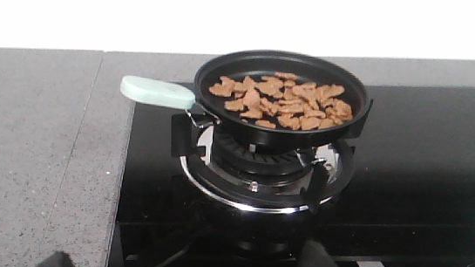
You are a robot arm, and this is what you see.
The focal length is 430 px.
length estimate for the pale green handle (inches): 2.4
